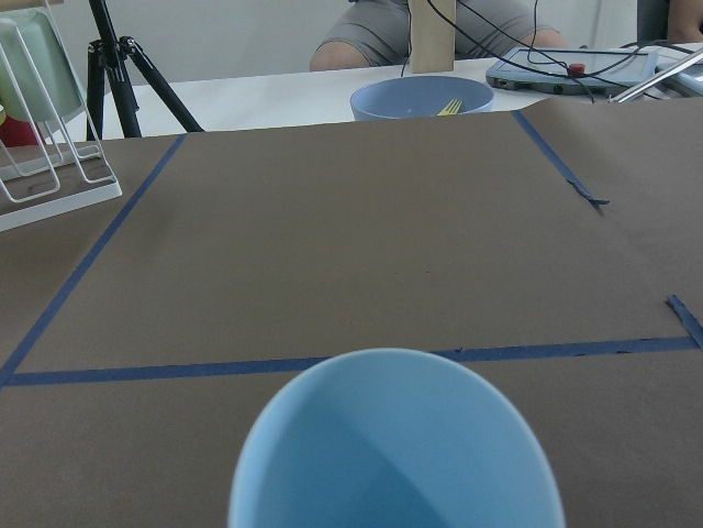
The spot at pixel (283, 246) vs the spot at pixel (225, 100): is the first one nearer the camera?
Answer: yep
Which of these is closer to the viewer: the spot at pixel (85, 279) or the spot at pixel (679, 338)?
Answer: the spot at pixel (679, 338)
What's the depth to the spot at pixel (535, 276)?
Answer: around 342 millimeters
Is the spot at pixel (661, 373) less than 500 millimeters from the camera?
Answer: yep
distance from camera to the spot at pixel (395, 344)?
Answer: around 299 millimeters
How far is the spot at pixel (661, 373) to the spot at pixel (679, 338)?
Answer: around 33 millimeters
Could you tell me how far apart the spot at pixel (535, 276) and the spot at pixel (395, 344) really are?
Answer: around 113 millimeters
